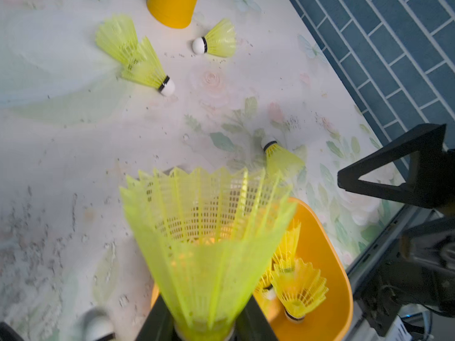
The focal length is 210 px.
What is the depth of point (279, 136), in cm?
41.2
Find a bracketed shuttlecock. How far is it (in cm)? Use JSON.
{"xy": [300, 284], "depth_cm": 27.3}
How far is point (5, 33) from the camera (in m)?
0.28
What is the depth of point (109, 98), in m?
0.30
